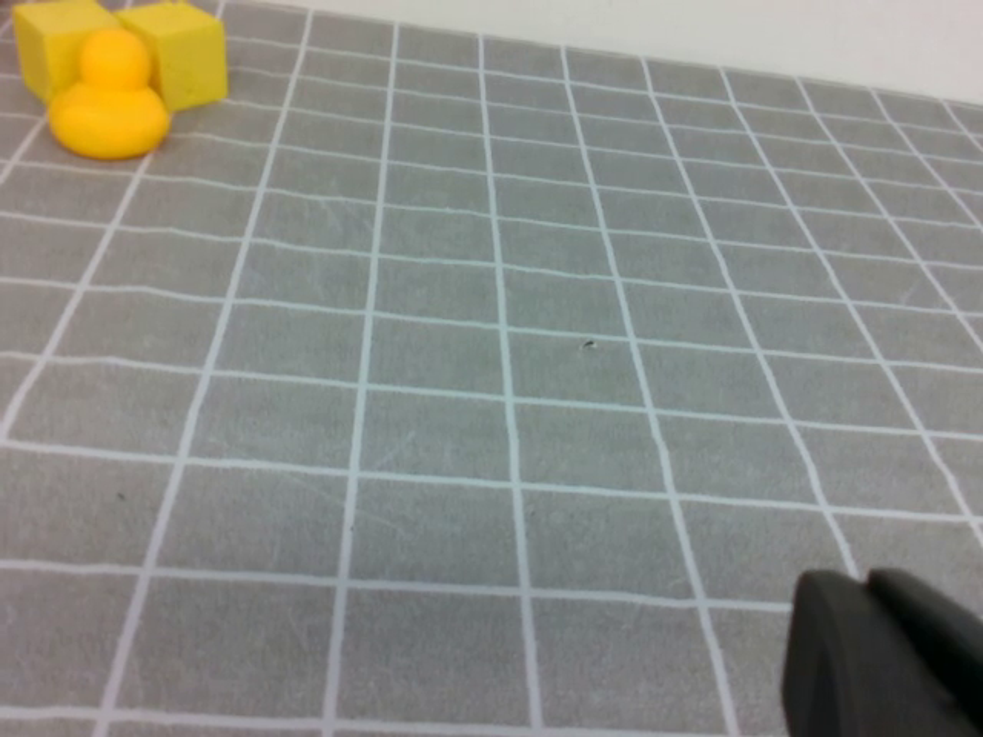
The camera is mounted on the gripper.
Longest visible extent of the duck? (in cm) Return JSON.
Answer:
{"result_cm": 5.4}
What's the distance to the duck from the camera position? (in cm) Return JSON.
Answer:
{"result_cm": 38.9}
